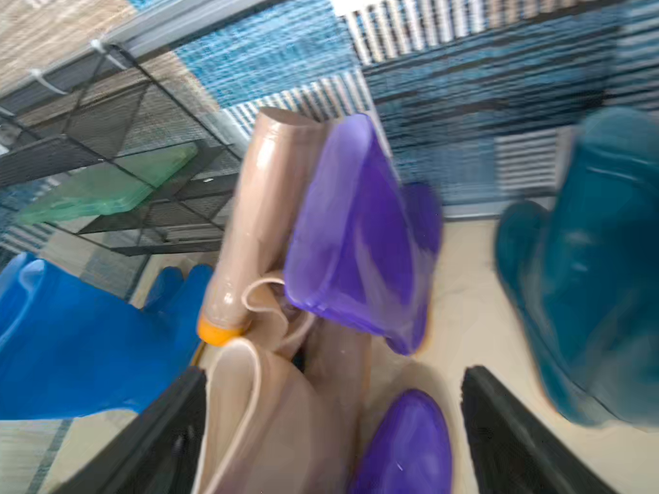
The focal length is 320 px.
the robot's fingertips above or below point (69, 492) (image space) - above
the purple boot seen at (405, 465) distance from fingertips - 312 millimeters
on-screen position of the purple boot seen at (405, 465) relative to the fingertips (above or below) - below
